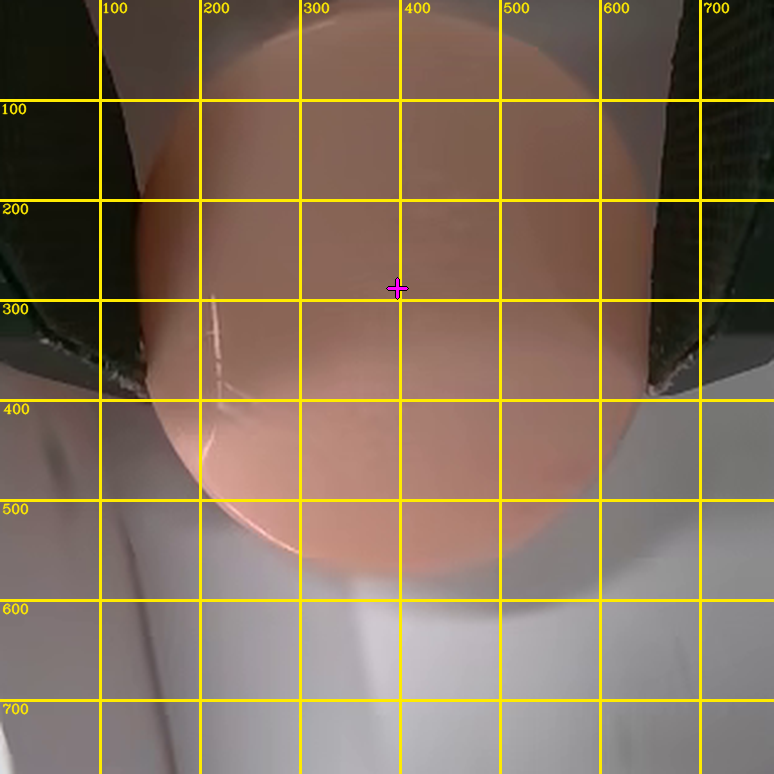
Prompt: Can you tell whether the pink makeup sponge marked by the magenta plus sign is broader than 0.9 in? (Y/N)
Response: Y

